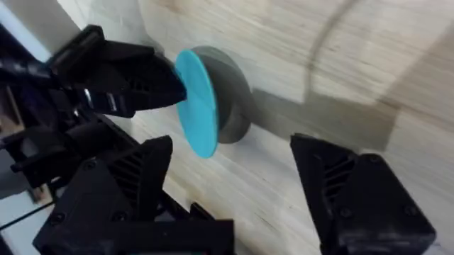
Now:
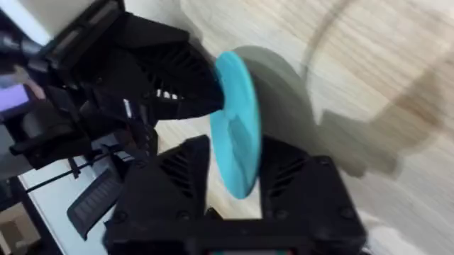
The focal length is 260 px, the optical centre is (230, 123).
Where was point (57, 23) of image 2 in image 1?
[54, 45]
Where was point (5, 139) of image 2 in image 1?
[6, 161]
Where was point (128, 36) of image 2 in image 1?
[107, 53]
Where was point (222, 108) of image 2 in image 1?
[185, 98]
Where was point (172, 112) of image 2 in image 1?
[145, 102]
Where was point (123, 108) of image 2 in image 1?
[107, 104]
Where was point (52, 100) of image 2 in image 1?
[53, 103]
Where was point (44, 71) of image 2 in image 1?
[47, 77]
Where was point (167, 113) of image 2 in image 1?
[141, 103]
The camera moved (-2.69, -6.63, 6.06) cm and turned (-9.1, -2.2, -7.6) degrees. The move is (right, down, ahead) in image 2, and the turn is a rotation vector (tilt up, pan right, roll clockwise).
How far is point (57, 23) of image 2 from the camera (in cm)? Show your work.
Match in image 1: (54, 45)
Lens distortion: small
Corrected for the turn = (54, 45) rotated by (9.1, 2.2, 7.6) degrees = (72, -24)
Disparity in y = -24 - 23 = -47 px
Pixels from centre = -24 - 123 = -147 px
Depth = (focal length × move down - pixels from centre × move ahead) / disparity = (260 × (-6.63) - (-147) × 6.06) / (-47) = (-1723.8 - (-890.82)) / (-47) = -832.98 / (-47) = 17.7 cm
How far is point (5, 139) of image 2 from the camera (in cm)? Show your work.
Match in image 1: (6, 161)
Lens distortion: small
Corrected for the turn = (6, 161) rotated by (9.1, 2.2, 7.6) degrees = (23, 91)
Disparity in y = 91 - 139 = -48 px
Pixels from centre = 91 - 123 = -32 px
Depth = (focal length × move down - pixels from centre × move ahead) / disparity = (260 × (-6.63) - (-32) × 6.06) / (-48) = (-1723.8 - (-193.92)) / (-48) = -1529.88 / (-48) = 31.9 cm
